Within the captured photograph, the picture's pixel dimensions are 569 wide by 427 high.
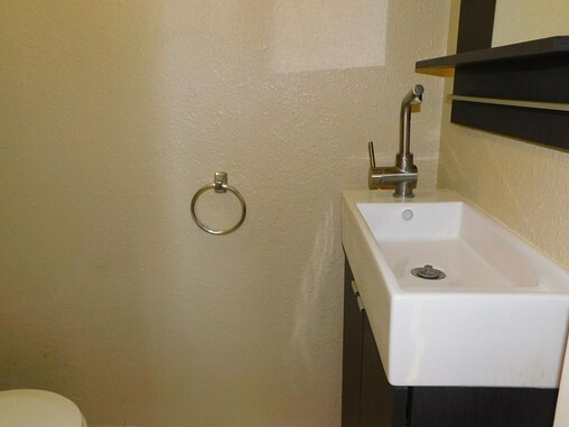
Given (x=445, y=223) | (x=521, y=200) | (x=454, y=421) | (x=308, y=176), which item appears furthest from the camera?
(x=308, y=176)

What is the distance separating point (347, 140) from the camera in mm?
1523

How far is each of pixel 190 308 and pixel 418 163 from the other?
89cm

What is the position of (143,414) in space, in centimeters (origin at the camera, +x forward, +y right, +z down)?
(177, -52, 74)

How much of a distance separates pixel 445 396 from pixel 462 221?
0.58 m

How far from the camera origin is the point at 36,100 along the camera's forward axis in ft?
4.86

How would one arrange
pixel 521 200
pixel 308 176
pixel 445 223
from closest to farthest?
pixel 521 200 < pixel 445 223 < pixel 308 176

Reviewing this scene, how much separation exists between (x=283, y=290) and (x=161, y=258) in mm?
424

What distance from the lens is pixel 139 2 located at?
4.62 ft

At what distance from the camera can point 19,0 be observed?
1411 mm

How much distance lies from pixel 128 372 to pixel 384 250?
105cm

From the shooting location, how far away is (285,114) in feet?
4.92

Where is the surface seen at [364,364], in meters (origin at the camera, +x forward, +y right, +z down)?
(1.16, 0.19, 0.36)

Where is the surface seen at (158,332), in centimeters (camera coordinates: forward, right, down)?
(168, -44, 41)

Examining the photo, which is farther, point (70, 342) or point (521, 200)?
point (70, 342)

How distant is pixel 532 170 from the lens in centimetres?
100

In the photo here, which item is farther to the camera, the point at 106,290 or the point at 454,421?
the point at 106,290

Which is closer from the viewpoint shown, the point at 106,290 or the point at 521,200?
the point at 521,200

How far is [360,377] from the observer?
123cm

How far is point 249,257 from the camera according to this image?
5.31ft

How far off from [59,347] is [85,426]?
1.58ft

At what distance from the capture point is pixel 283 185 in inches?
61.4

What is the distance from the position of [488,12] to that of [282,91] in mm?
581
